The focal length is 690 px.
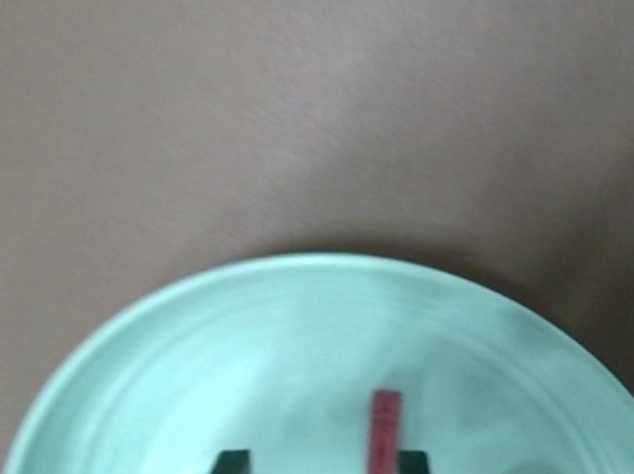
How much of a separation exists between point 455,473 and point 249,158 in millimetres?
108

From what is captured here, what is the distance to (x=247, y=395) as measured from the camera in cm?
20.4

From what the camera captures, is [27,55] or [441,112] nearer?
[441,112]

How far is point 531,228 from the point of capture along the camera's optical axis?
0.188 metres

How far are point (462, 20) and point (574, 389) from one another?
0.336 ft

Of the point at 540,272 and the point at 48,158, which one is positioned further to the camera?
the point at 48,158

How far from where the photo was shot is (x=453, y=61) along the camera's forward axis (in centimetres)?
18.6

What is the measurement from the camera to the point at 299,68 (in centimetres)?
19.4

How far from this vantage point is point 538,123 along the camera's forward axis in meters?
0.184

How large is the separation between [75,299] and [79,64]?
0.071 metres

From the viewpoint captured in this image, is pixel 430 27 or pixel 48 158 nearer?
pixel 430 27

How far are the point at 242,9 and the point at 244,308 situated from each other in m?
0.084

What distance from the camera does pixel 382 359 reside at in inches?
7.61

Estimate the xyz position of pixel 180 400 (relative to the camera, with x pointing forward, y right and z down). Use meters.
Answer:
(0.207, -0.040, 0.048)

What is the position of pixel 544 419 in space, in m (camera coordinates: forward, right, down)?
(0.185, 0.062, 0.050)

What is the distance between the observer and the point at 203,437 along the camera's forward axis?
20.9 centimetres

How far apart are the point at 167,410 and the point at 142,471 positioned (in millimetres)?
22

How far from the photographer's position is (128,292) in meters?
0.213

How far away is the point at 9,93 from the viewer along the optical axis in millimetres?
211

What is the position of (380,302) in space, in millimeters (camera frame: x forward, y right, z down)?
(182, 17, 17)
